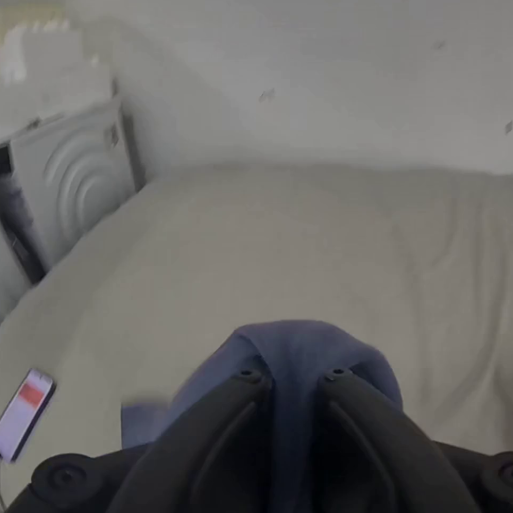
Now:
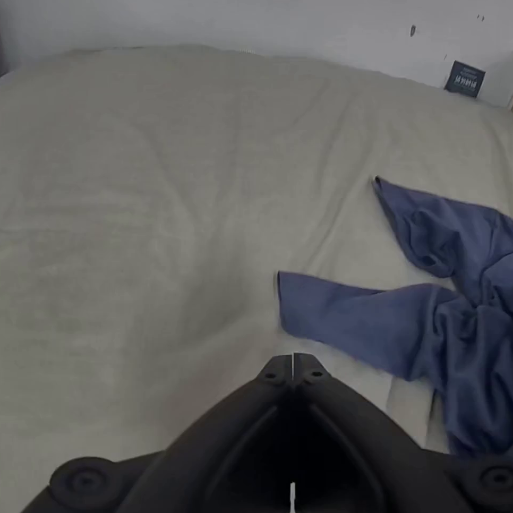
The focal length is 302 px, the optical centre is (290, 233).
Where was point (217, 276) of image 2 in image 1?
[432, 381]
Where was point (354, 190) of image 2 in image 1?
[504, 307]
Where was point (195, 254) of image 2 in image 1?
[413, 367]
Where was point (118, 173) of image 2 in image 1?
[331, 303]
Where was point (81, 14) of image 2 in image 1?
[216, 128]
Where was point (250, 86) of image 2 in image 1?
[398, 211]
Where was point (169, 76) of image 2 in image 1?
[326, 202]
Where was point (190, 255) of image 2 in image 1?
[411, 368]
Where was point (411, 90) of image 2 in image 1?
out of view
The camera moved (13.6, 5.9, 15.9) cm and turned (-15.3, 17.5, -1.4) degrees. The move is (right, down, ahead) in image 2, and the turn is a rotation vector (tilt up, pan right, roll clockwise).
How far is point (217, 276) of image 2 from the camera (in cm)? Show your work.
Match in image 1: (432, 381)
Lens distortion: too large to triangulate
Depth ≈ 27.4 cm
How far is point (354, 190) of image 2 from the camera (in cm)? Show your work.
Match in image 1: (504, 307)
Lens distortion: too large to triangulate
Depth ≈ 39.5 cm
